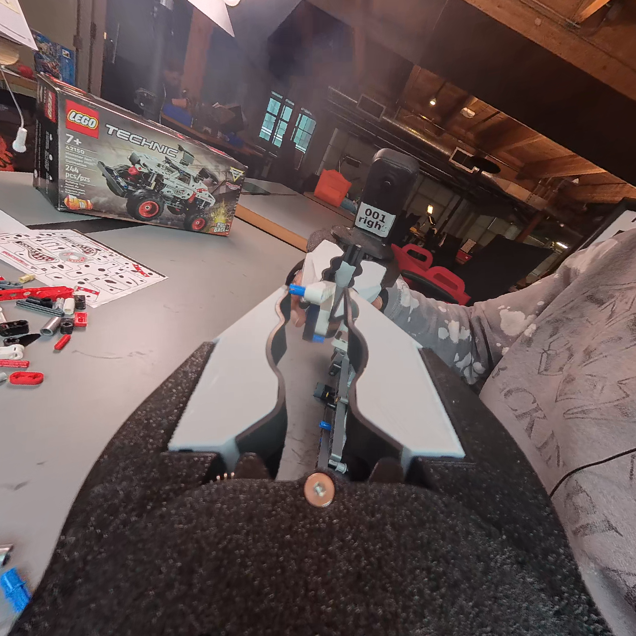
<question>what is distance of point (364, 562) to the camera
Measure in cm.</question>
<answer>Around 4.3 centimeters</answer>
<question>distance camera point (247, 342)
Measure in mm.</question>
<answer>Around 96 millimeters</answer>
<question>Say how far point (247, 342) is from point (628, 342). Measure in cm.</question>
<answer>Around 32.8 centimeters</answer>
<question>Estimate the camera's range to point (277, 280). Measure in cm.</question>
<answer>Around 49.3 centimeters</answer>
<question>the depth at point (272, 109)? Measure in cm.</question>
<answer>Around 402.0 centimeters</answer>
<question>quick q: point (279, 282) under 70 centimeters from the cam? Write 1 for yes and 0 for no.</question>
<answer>1</answer>
